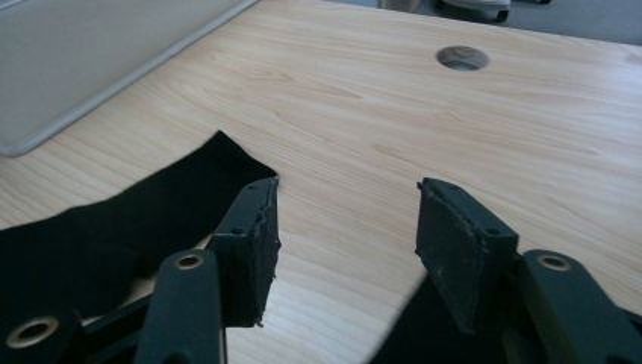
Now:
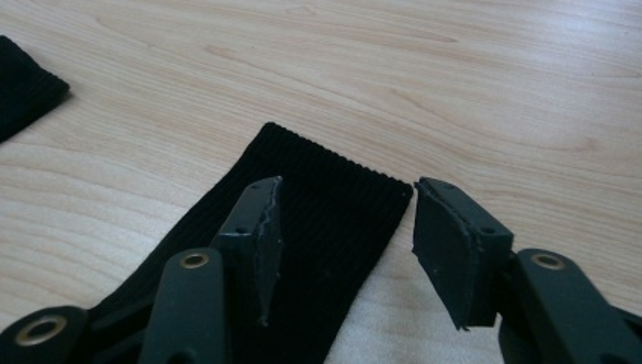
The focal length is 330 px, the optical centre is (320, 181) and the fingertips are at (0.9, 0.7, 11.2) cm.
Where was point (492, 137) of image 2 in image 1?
out of view
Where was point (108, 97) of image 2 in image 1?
[305, 186]
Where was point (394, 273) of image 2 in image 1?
out of view
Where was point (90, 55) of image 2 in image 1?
[279, 146]
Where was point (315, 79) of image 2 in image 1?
[477, 182]
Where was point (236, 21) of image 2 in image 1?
[394, 123]
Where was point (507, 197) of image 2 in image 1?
out of view
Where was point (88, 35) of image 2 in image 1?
[274, 128]
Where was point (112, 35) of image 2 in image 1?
[293, 129]
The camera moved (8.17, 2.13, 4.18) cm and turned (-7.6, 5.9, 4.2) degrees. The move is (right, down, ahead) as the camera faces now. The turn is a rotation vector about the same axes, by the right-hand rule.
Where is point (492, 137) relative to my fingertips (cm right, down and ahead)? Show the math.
Same point in image 1: out of view, so can't triangulate
Depth by eye ≈ 15.5 cm
Right of the camera = (x − centre x) × depth ÷ focal length = (492 − 320) × 15.5 ÷ 330 = 8.1 cm
Down from the camera = (y − centre y) × depth ÷ focal length = (137 − 181) × 15.5 ÷ 330 = -2.1 cm
Offset = (right, down, depth) − fingertips = (8.1, -2.1, 15.5) − (0.9, 0.7, 11.2) = (7.2, -2.8, 4.3) cm
Between the fingers? no
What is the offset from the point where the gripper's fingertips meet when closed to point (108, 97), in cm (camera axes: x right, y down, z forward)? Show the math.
Same point in image 1: (305, 186)
Lens distortion: small
With the camera's turn undone = (305, 186) rotated by (7.6, -5.9, -4.2) degrees = (269, 144)
Parallax in x = 269 − 108 = 161 px
Pixels from centre = 269 − 320 = -51 px
Depth = (focal length × move right − pixels from centre × move ahead) ÷ parallax = (330 × 8.17 − (-51) × 4.18) ÷ 161 = (2696.1 − (-213.18)) ÷ 161 = 2909.28 ÷ 161 = 18.1 cm
Right of the camera = (x − centre x) × depth ÷ focal length = (108 − 320) × 18.1 ÷ 330 = -11.6 cm
Down from the camera = (y − centre y) × depth ÷ focal length = (97 − 181) × 18.1 ÷ 330 = -4.6 cm
Offset = (right, down, depth) − fingertips = (-11.6, -4.6, 18.1) − (0.9, 0.7, 11.2) = (-12.5, -5.3, 6.9) cm
Between the fingers? no
